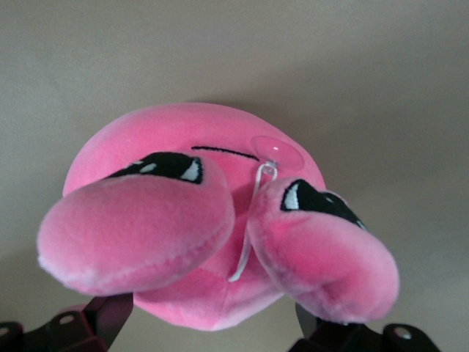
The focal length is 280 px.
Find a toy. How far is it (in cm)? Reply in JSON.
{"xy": [158, 219], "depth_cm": 8.4}
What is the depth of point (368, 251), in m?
0.096
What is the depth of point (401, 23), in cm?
24.1
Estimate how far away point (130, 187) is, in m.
0.090
